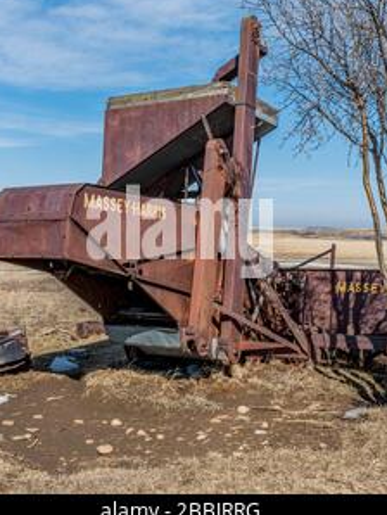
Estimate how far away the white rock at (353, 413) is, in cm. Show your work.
Edges: (342, 416), (368, 410)
True span ≈ 24.7 cm
Apparent span = √((368 - 342)² + (416 - 410)²) = 27 px
Focal length ≈ 630 px
Distance = focal length · true span / apparent span = 630 · 24.7 / 27 = 576.3 cm
